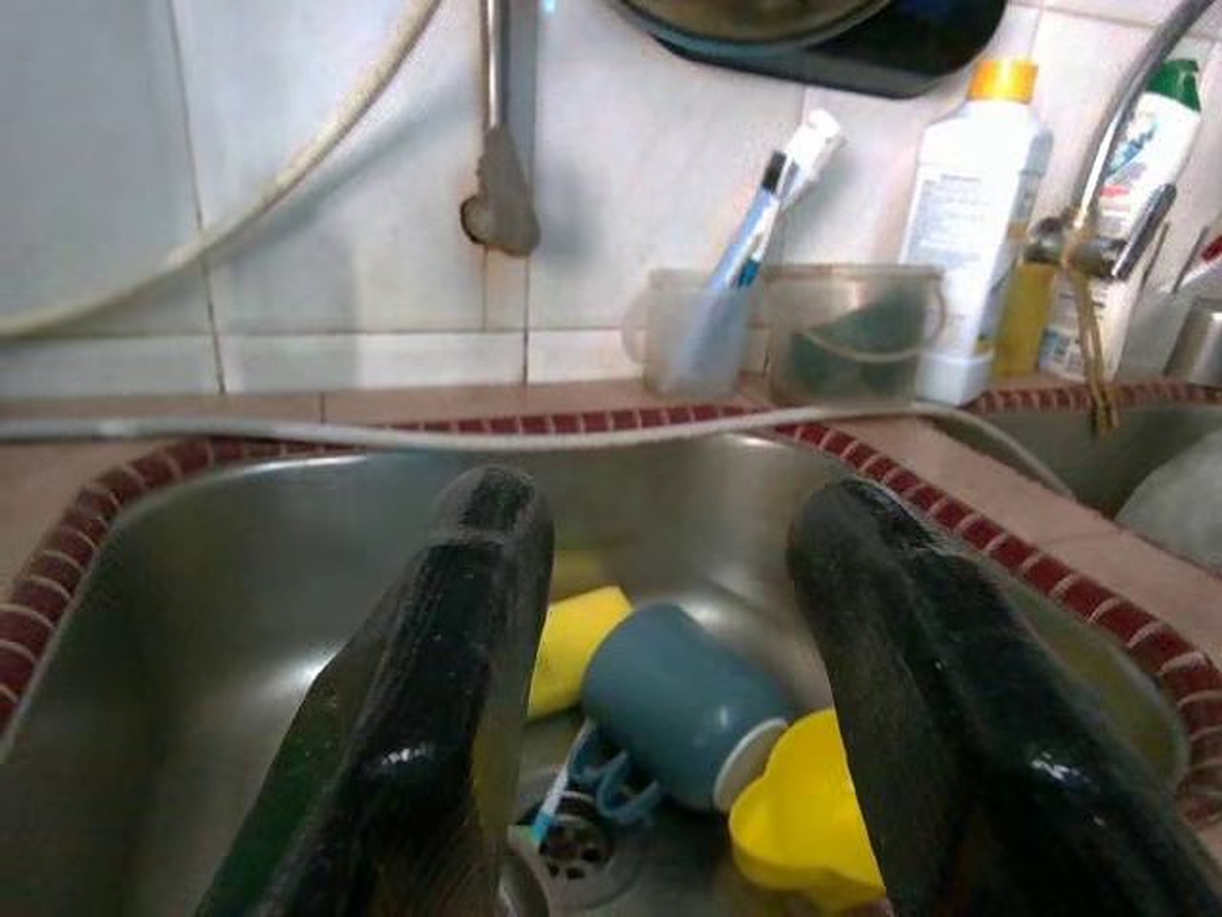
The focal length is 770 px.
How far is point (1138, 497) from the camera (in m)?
0.620
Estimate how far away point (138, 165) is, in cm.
40.2
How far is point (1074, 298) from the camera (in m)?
0.628
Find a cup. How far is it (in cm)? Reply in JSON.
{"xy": [690, 721], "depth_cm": 38.4}
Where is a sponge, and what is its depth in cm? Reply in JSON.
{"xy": [579, 621], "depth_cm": 47.2}
